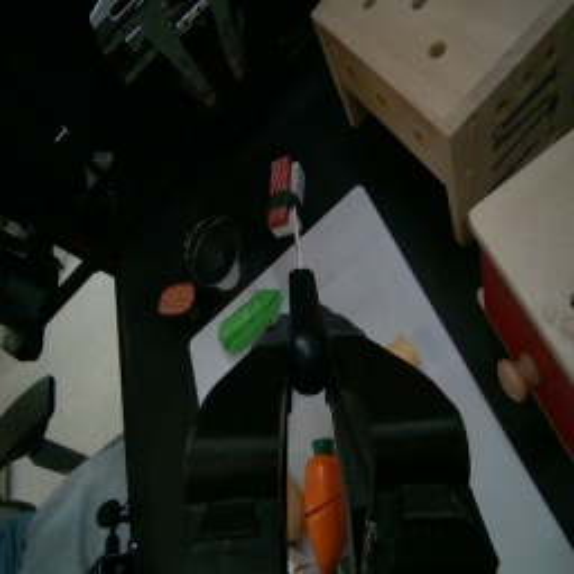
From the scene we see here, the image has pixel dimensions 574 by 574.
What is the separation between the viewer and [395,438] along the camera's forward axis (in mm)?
73

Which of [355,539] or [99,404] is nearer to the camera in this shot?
[355,539]

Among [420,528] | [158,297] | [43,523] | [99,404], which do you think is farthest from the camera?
[99,404]

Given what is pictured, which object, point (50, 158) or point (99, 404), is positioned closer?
point (50, 158)

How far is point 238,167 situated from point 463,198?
364mm

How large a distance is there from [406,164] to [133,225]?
19.28 inches

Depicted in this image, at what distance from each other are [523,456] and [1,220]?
0.935m

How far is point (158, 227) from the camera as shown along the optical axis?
0.622 metres

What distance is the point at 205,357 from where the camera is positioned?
46.5 centimetres

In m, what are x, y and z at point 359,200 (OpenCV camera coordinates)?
(0.086, -0.077, 0.427)

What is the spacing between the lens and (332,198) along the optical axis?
451mm

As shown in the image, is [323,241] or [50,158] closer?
[323,241]

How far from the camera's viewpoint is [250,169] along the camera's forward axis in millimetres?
552

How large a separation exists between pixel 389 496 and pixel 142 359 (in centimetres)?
51.8

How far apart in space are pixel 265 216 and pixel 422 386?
1.409 feet

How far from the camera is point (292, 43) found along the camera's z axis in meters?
0.577

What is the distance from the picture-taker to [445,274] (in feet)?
1.147

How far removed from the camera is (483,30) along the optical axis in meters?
0.259

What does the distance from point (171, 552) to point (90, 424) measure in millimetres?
1489

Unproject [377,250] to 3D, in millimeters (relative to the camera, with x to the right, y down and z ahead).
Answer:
(100, -30, 393)

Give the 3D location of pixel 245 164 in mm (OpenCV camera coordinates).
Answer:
(-69, -144, 562)

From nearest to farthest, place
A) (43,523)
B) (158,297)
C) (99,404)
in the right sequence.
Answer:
(158,297), (43,523), (99,404)

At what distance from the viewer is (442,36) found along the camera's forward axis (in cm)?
27.5
